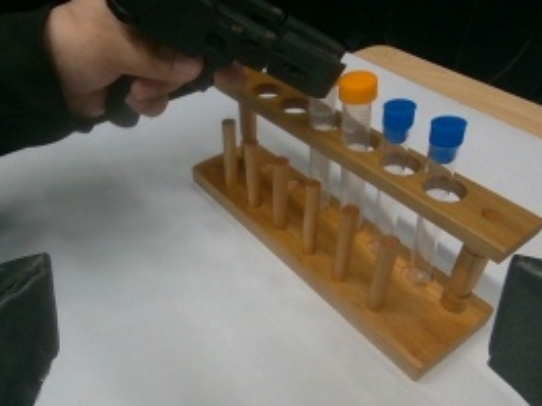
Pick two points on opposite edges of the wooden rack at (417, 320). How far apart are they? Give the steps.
Real size ~ 23.4 cm
Opposite edges: (213, 157), (483, 301)
Apparent size = sqrt((483 - 213)**2 + (301 - 157)**2) = 306 px
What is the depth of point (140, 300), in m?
0.305
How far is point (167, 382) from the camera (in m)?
0.261
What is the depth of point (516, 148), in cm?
40.2
